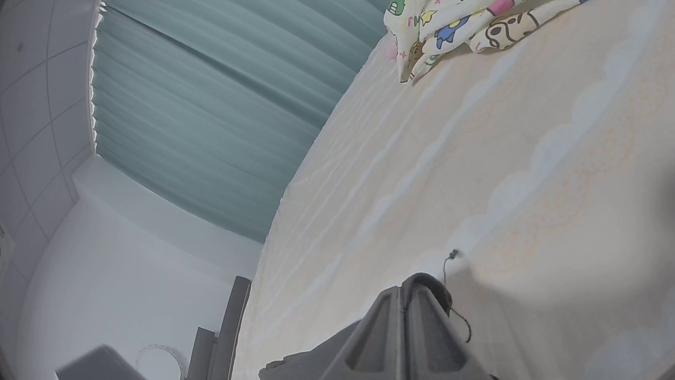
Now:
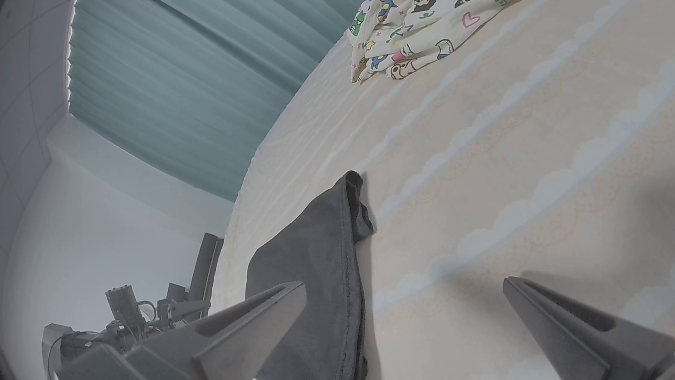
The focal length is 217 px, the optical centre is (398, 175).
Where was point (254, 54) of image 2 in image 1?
[276, 90]
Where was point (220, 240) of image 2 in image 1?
[250, 284]
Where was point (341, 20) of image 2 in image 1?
[363, 46]
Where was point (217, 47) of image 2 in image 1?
[237, 86]
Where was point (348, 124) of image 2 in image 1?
[408, 144]
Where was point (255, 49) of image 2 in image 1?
[276, 85]
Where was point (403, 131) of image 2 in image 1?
[595, 134]
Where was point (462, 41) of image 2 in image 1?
out of view
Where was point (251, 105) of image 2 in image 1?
[277, 144]
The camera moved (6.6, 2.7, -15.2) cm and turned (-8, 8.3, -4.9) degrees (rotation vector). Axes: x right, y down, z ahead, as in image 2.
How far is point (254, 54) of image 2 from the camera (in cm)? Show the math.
Match in image 1: (276, 90)
Lens distortion: too large to triangulate
Depth ≈ 126.4 cm
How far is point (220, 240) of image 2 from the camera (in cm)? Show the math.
Match in image 1: (250, 284)
Lens distortion: too large to triangulate
Depth ≈ 190.1 cm
